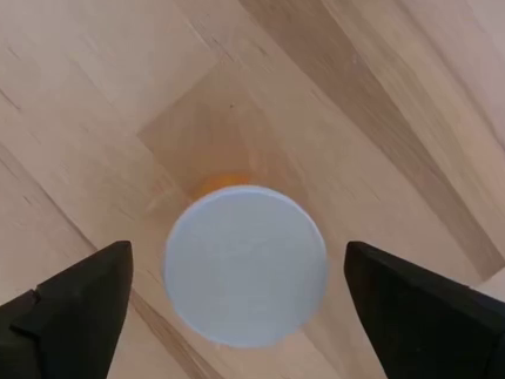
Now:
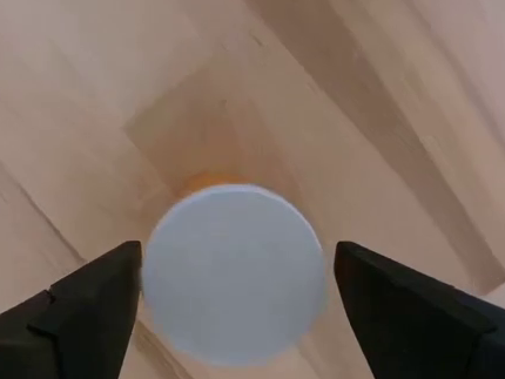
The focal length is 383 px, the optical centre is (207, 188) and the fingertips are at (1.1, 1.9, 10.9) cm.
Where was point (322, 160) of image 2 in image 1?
[325, 160]
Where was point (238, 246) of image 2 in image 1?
[249, 243]
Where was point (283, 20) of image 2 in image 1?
[284, 28]
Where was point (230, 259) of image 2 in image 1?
[242, 255]
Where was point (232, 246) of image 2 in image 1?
[243, 243]
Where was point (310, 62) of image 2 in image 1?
[311, 68]
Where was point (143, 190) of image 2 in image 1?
[159, 193]
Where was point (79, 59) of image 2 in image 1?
[94, 71]
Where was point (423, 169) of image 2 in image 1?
[423, 166]
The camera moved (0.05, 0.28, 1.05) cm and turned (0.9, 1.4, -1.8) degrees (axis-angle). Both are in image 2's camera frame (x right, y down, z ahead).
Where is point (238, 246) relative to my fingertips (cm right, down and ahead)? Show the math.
Same point in image 1: (249, 243)
Lens distortion: small
With the camera's turn undone = (249, 243) rotated by (-0.9, -1.4, 1.8) degrees = (238, 250)
Shift in y = 250 − 246 = 4 px, too small to triangulate
Estimated depth ≈ 8.9 cm
Right of the camera = (x − centre x) × depth ÷ focal length = (238 − 207) × 8.9 ÷ 383 = 0.7 cm
Down from the camera = (y − centre y) × depth ÷ focal length = (246 − 188) × 8.9 ÷ 383 = 1.3 cm
Offset = (right, down, depth) − fingertips = (0.7, 1.3, 8.9) − (1.1, 1.9, 10.9) = (-0.4, -0.6, -2.0) cm
Would the fingertips close on that exact spot? maybe
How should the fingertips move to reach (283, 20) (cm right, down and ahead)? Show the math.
Same point in image 1: (284, 28)
Lens distortion: small
With the camera's turn undone = (284, 28) rotated by (-0.9, -1.4, 1.8) degrees = (279, 38)
Shift in y = 38 − 20 = 18 px
Pixels from centre = 38 − 188 = -150 px
Depth = (focal length × move down − pixels from centre × move ahead) ÷ shift = (383 × 0.28 − (-150) × 1.05) ÷ 18 = (107.24 − (-157.5)) ÷ 18 = 264.74 ÷ 18 = 14.7 cm
Right of the camera = (x − centre x) × depth ÷ focal length = (283 − 207) × 14.7 ÷ 383 = 2.9 cm
Down from the camera = (y − centre y) × depth ÷ focal length = (20 − 188) × 14.7 ÷ 383 = -6.4 cm
Offset = (right, down, depth) − fingertips = (2.9, -6.4, 14.7) − (1.1, 1.9, 10.9) = (1.8, -8.3, 3.8) cm
Would the fingertips close on that exact spot? no
